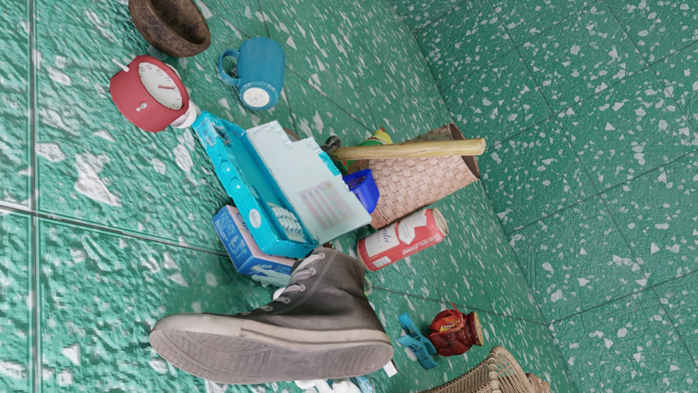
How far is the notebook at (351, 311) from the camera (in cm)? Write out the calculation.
Edge pixels: (328, 243), (347, 377)
True size ≈ 20.6 cm
Size in the image = sqrt((347 - 328)^2 + (377 - 243)^2) = 135 px
Focal length ≈ 500 px
Depth = focal length * true size / size in the image = 500 * 20.6 / 135 = 76.3 cm
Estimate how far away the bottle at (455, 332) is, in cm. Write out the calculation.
Edge pixels: (428, 328), (482, 329)
True size ≈ 11.1 cm
Size in the image = sqrt((482 - 428)^2 + (329 - 328)^2) = 54 px
Depth = focal length * true size / size in the image = 500 * 11.1 / 54 = 102.8 cm
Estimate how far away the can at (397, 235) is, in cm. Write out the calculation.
Edge pixels: (358, 257), (444, 219)
True size ≈ 17.5 cm
Size in the image = sqrt((444 - 358)^2 + (257 - 219)^2) = 94 px
Depth = focal length * true size / size in the image = 500 * 17.5 / 94 = 93.1 cm
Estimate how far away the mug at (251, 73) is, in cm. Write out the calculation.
Edge pixels: (254, 37), (254, 110)
True size ≈ 12.2 cm
Size in the image = 110 - 37 = 73 px
Depth = focal length * true size / size in the image = 500 * 12.2 / 73 = 83.6 cm
